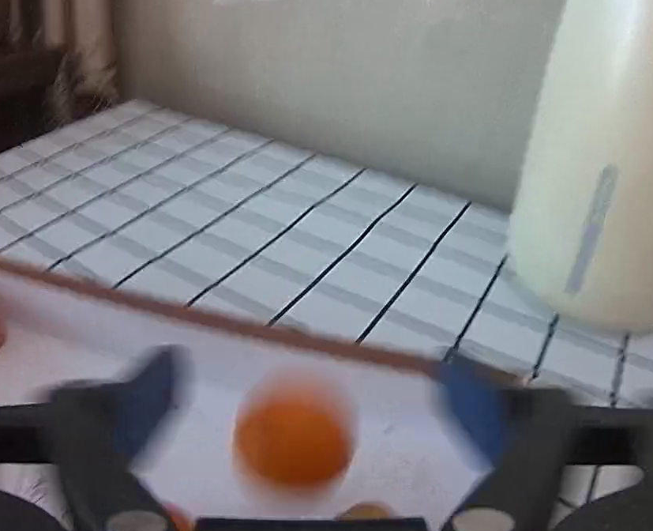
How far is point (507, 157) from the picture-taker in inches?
18.42

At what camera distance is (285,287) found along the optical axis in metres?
0.364

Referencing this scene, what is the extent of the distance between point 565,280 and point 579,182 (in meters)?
0.061

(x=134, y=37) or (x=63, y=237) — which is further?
(x=134, y=37)

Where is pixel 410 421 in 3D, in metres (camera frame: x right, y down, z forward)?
(0.038, 0.071, 0.259)

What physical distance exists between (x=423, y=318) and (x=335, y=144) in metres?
0.254

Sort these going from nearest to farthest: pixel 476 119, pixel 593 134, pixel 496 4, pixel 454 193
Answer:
pixel 593 134 < pixel 496 4 < pixel 476 119 < pixel 454 193

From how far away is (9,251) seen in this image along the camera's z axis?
0.365 m

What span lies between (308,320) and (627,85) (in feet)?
0.719

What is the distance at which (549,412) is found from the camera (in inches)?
3.40

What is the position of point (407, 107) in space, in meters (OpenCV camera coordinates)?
(0.070, -0.137, 0.497)

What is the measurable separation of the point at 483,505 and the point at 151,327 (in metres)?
0.228

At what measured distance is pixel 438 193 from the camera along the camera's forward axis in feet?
1.572

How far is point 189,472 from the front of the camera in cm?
24.1

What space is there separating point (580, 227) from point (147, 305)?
0.235 m

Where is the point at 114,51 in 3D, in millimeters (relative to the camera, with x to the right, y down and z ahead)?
(-252, -251, 636)

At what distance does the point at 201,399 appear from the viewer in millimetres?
274

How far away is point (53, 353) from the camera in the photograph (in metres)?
0.286

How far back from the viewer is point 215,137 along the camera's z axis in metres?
0.545

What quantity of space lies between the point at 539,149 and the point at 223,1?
367mm

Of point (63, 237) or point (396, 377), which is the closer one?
point (396, 377)

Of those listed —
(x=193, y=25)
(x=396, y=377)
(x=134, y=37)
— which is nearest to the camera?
(x=396, y=377)

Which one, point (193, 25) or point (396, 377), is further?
point (193, 25)
